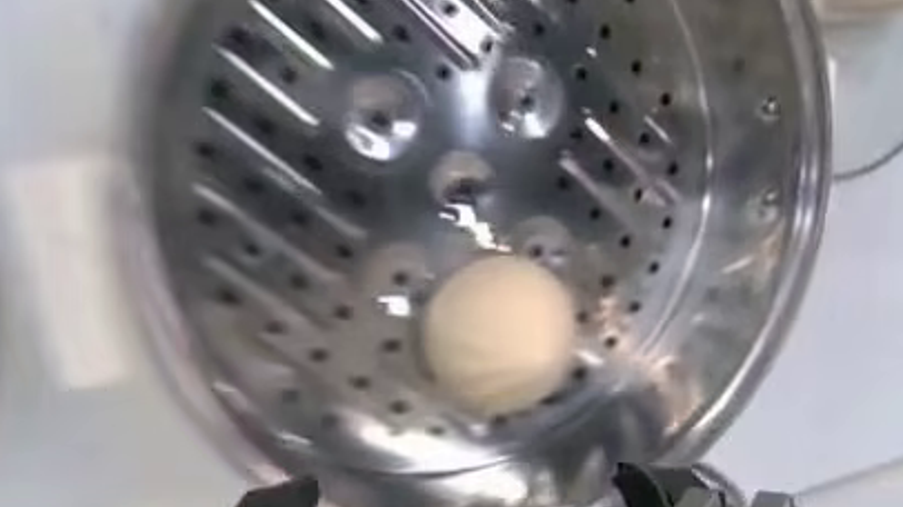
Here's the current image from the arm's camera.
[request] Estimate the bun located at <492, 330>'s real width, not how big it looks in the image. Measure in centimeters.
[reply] Best guess: 7.0 cm.
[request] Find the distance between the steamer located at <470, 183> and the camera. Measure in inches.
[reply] It's about 13.6 in away.
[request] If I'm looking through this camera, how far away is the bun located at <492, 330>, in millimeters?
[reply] Around 323 mm.
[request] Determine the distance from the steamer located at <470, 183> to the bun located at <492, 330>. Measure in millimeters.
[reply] I get 73 mm.
